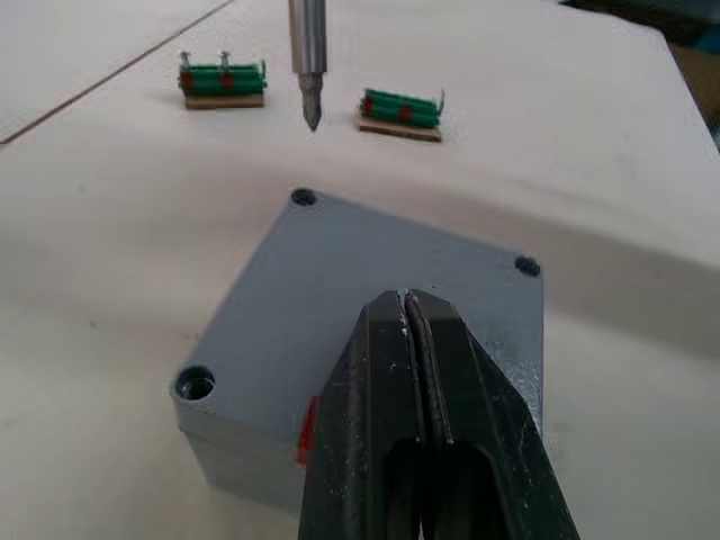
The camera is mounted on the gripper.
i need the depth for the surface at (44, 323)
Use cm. That's 15.5 cm.
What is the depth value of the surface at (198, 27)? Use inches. Looks like 13.0 in.
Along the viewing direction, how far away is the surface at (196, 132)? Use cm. 24.2 cm or so.
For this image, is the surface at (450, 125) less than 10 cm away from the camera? Nope
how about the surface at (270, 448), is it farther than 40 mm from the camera Yep
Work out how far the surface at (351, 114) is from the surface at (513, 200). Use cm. Just about 11.3 cm.
